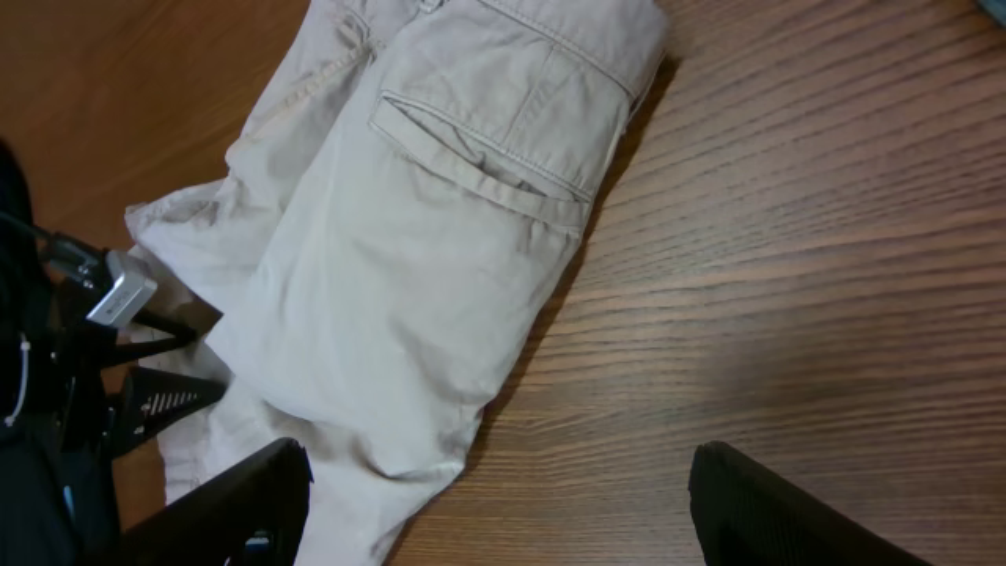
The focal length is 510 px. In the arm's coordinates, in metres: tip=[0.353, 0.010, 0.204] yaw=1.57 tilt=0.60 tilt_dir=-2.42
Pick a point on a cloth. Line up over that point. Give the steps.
Cloth: pixel (374, 246)
Spot straight below the gripper: (656, 346)
Gap right in the image ≈ -0.132 m
Gap up in the image ≈ 0.055 m
Image right, in the arm's axes = (cos(yaw), sin(yaw)) = (cos(1.57), sin(1.57)) = (0.001, 1.000)
Image up, in the arm's axes = (-sin(yaw), cos(yaw)) = (-1.000, 0.001)
Move = gap right × image right + gap up × image up = -0.132 × (0.001, 1.000) + 0.055 × (-1.000, 0.001) = (-0.055, -0.132) m
Target = tip + move = (0.353, 0.010) + (-0.055, -0.132) = (0.298, -0.122) m
Length of the move = √((-0.055)² + (-0.132)²) = 0.143 m
Lined up before moving (within 0.02 m)? 0.143 ≥ 0.02, so no
